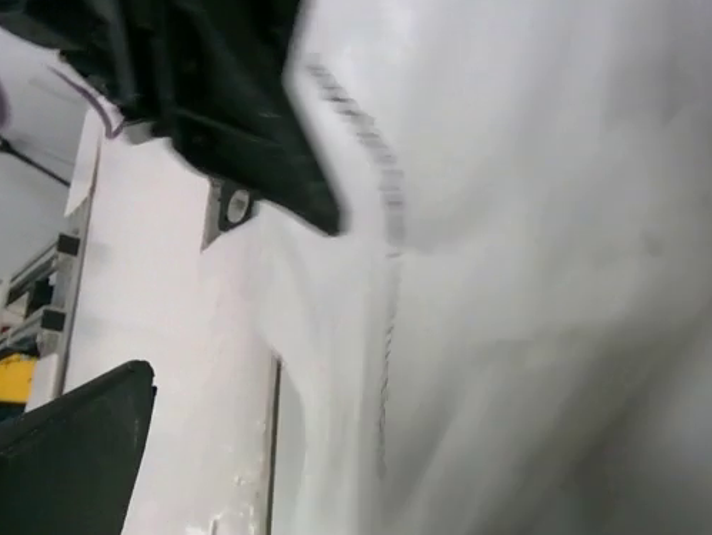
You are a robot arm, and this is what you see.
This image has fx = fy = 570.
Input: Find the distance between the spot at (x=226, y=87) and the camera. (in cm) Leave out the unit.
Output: 19.6
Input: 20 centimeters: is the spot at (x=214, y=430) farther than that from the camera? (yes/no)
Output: Yes
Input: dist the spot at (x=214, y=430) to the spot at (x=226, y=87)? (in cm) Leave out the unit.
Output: 28.4
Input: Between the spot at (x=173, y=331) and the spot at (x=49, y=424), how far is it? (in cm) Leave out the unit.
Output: 41.6
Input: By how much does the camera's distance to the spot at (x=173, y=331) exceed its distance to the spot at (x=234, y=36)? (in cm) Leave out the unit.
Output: 31.0
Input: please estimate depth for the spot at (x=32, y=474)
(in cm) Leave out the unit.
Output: 8.6
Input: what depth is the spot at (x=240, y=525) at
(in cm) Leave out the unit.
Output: 35.5
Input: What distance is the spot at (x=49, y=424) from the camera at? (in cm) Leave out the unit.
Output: 9.5
